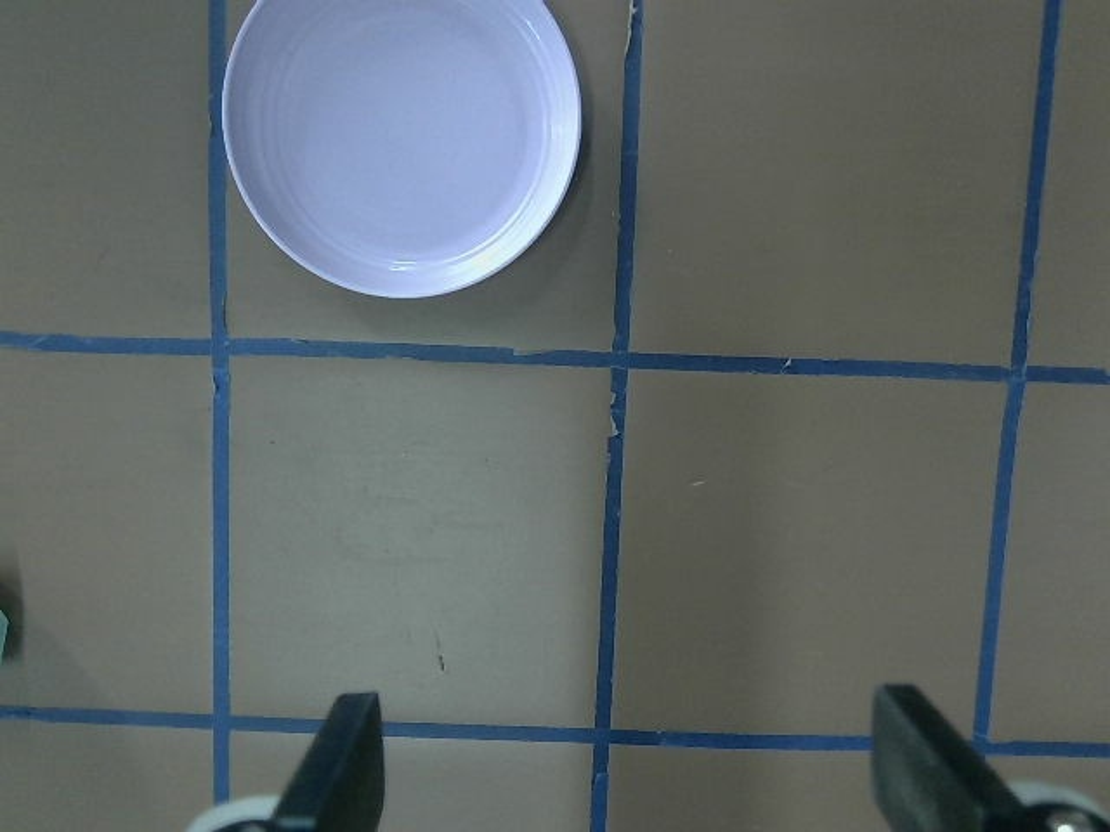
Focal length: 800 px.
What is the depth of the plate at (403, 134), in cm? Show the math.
True size ~ 19.6 cm
Edge pixels: (228, 149), (576, 149)
Size in the image = 576 - 228 = 348 px
Distance from the camera = focal length * true size / size in the image = 800 * 19.6 / 348 = 45.1 cm
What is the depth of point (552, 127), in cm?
46.2
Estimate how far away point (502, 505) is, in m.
0.499
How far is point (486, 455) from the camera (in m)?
0.496
